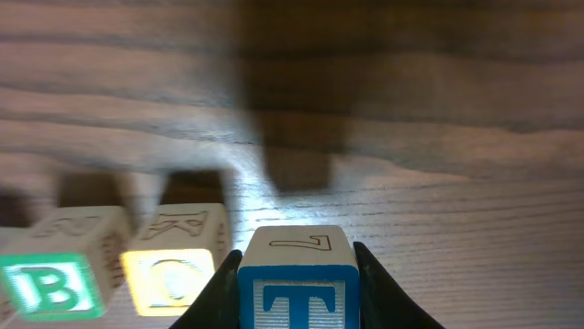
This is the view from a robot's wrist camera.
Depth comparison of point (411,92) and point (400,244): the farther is point (400,244).
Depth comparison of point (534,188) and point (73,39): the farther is point (534,188).
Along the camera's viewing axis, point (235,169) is 120 millimetres out.
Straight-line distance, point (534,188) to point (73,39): 188 millimetres.
